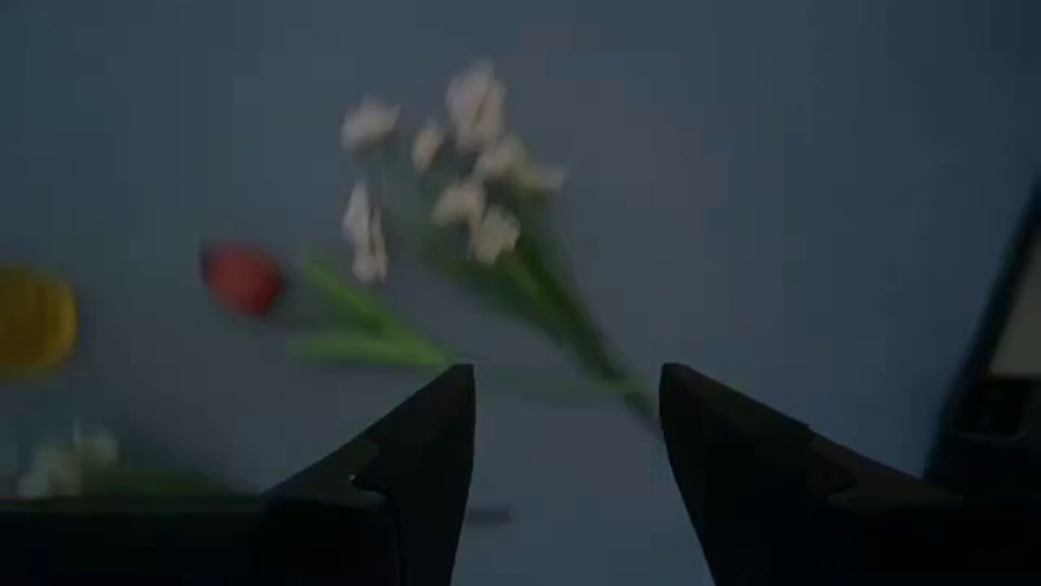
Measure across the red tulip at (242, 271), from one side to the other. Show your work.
Real span ≈ 3.7 cm
Edges: (231, 310), (249, 247)
Apparent span = √((249 - 231)² + (310 - 247)²) = 66 px
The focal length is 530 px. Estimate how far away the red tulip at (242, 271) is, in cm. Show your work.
Distance from the camera = focal length · real span / apparent span = 530 · 3.7 / 66 = 29.7 cm
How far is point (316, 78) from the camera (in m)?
0.350
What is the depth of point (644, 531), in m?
0.324
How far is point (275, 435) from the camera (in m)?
0.309
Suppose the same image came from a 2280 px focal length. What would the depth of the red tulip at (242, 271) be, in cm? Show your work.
Distance from the camera = focal length · real span / apparent span = 2280 · 3.7 / 66 = 127.8 cm
